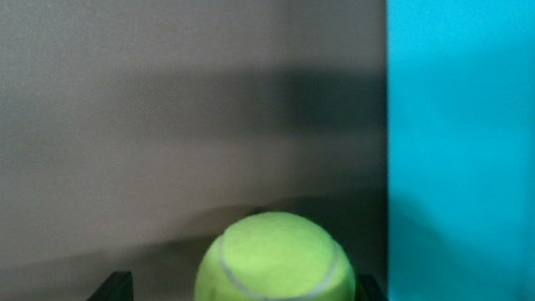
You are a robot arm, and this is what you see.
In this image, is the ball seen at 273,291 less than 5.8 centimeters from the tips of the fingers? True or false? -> true
